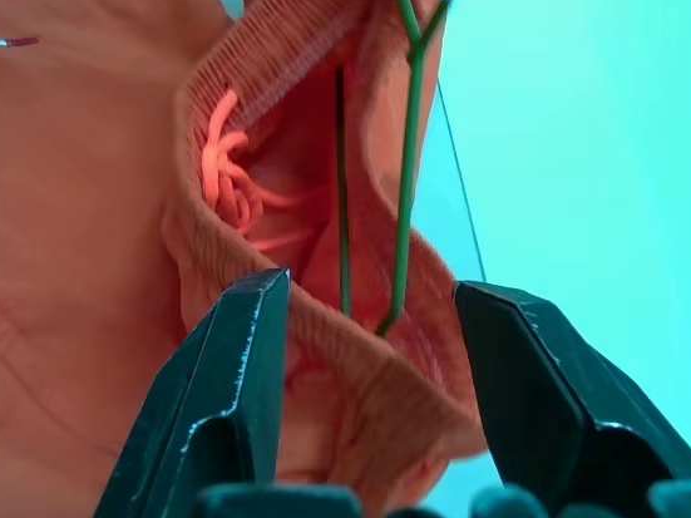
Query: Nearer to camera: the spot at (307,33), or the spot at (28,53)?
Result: The spot at (307,33).
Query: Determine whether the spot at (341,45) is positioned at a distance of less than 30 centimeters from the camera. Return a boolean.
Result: True
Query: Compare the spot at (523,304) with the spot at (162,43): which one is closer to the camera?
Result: The spot at (523,304).
